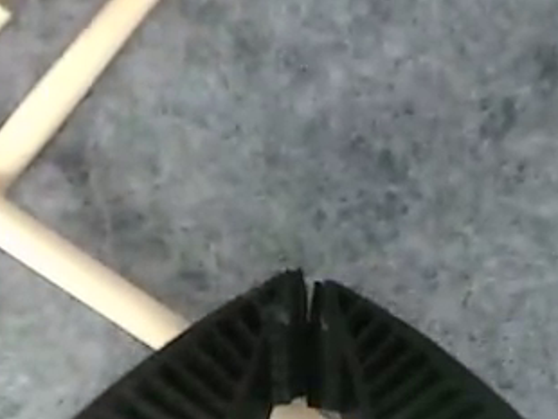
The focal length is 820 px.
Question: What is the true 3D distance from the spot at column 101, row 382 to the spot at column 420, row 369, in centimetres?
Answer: Around 5.5 centimetres.

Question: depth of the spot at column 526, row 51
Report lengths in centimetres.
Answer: Around 12.1 centimetres.

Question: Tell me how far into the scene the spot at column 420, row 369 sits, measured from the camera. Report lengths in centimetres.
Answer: Around 10.3 centimetres.

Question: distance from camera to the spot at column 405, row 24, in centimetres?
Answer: Around 12.0 centimetres.

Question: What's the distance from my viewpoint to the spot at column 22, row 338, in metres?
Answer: Around 0.132 metres.

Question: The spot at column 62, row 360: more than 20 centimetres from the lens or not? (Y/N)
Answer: N.

